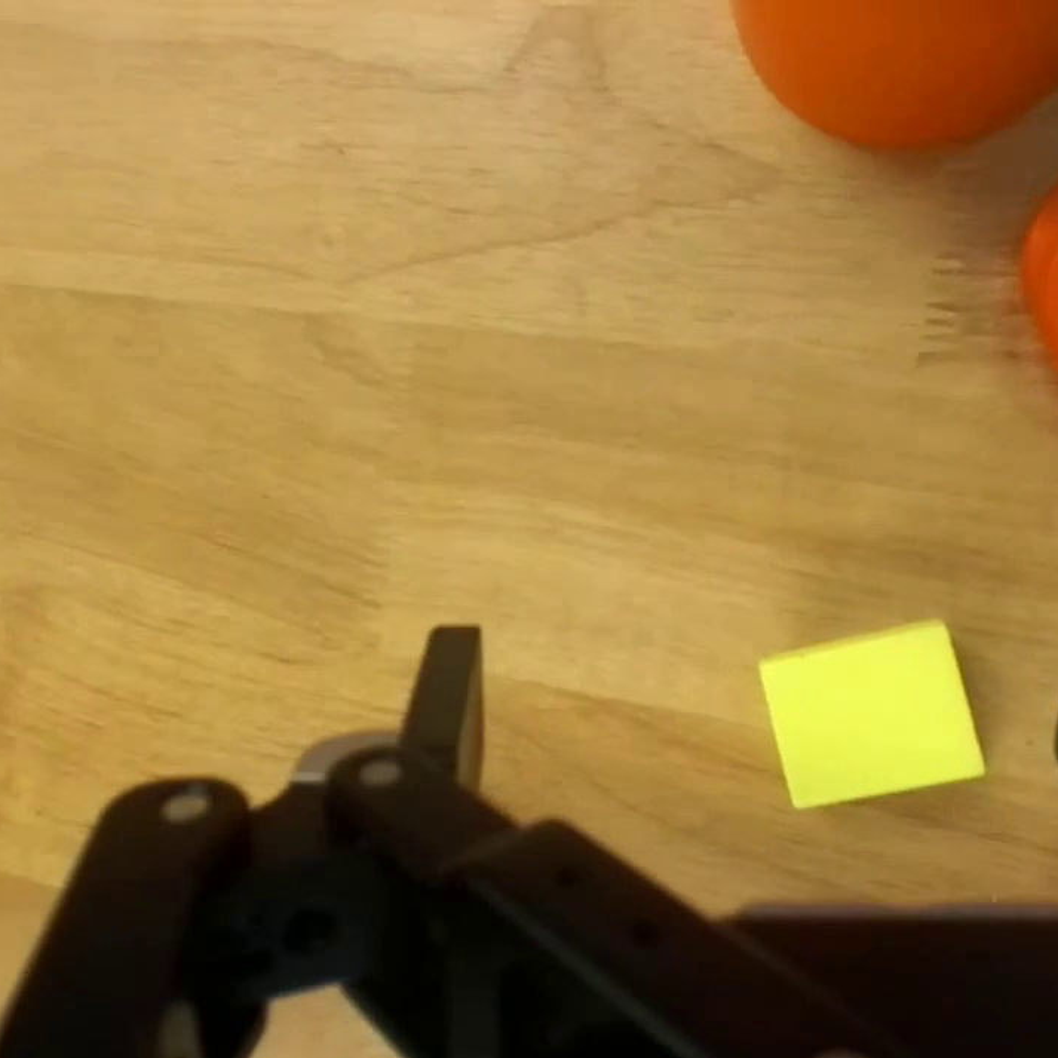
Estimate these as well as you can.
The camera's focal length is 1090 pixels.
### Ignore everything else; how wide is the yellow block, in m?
About 0.03 m

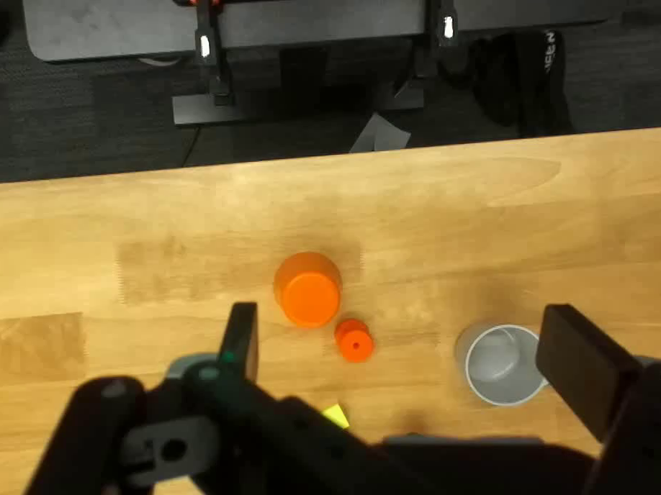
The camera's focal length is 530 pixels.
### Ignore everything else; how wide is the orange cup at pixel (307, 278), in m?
About 0.07 m

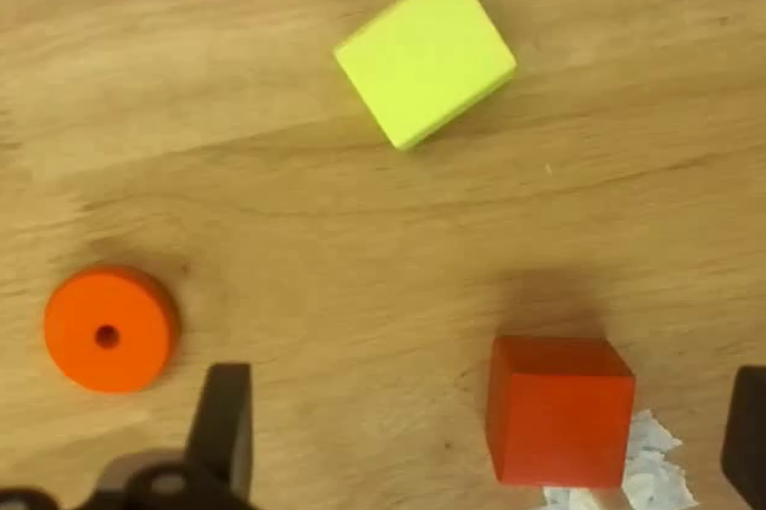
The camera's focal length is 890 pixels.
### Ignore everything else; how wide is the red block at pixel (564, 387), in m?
About 0.04 m

